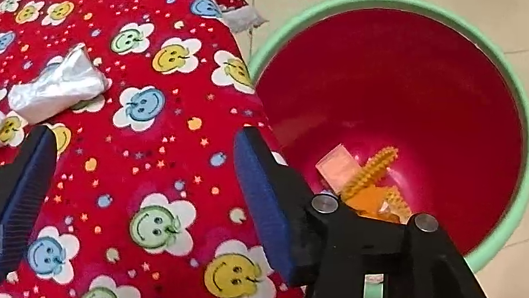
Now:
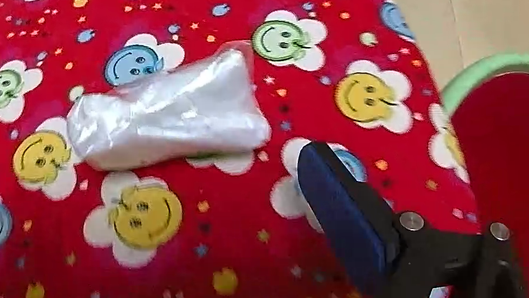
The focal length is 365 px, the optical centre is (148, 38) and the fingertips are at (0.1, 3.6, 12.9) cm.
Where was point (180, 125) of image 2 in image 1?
[56, 88]
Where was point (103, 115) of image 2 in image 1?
[22, 92]
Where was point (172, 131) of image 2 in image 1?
[53, 92]
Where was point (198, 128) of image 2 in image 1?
[65, 88]
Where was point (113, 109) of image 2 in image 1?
[26, 88]
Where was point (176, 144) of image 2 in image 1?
[58, 99]
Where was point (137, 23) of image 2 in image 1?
[53, 53]
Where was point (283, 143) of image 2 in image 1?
[120, 92]
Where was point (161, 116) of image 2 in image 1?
[46, 86]
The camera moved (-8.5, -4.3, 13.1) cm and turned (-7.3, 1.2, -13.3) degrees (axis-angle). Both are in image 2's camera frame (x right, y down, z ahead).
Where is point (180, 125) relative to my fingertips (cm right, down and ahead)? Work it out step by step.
In image 1: (56, 88)
Lens distortion: small
With the camera's turn undone = (56, 88) rotated by (7.3, -1.2, 13.3) degrees = (45, 18)
Parallax in x = 45 - 180 = -135 px
Pixels from centre = 45 - 148 = -103 px
Depth = (focal length × move right - pixels from centre × move ahead) / parallax = (365 × (-8.5) - (-103) × 13.1) / (-135) = (-3102.5 - (-1349.3)) / (-135) = -1753.2 / (-135) = 13.0 cm
Right of the camera = (x - centre x) × depth / focal length = (180 - 148) × 13.0 / 365 = 1.1 cm
Down from the camera = (y - centre y) × depth / focal length = (125 - 38) × 13.0 / 365 = 3.1 cm
Offset = (right, down, depth) - fingertips = (1.1, 3.1, 13.0) - (0.1, 3.6, 12.9) = (1.0, -0.5, 0.1) cm
Between the fingers? yes
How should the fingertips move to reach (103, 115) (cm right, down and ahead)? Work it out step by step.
In image 1: (22, 92)
Lens distortion: small
With the camera's turn undone = (22, 92) rotated by (7.3, -1.2, 13.3) degrees = (10, 14)
Parallax in y = 14 - 115 = -101 px
Pixels from centre = 14 - 38 = -24 px
Depth = (focal length × move down - pixels from centre × move ahead) / parallax = (365 × (-4.3) - (-24) × 13.1) / (-101) = (-1569.5 - (-314.4)) / (-101) = -1255.1 / (-101) = 12.4 cm
Right of the camera = (x - centre x) × depth / focal length = (103 - 148) × 12.4 / 365 = -1.5 cm
Down from the camera = (y - centre y) × depth / focal length = (115 - 38) × 12.4 / 365 = 2.6 cm
Offset = (right, down, depth) - fingertips = (-1.5, 2.6, 12.4) - (0.1, 3.6, 12.9) = (-1.6, -1.0, -0.5) cm
Between the fingers? maybe
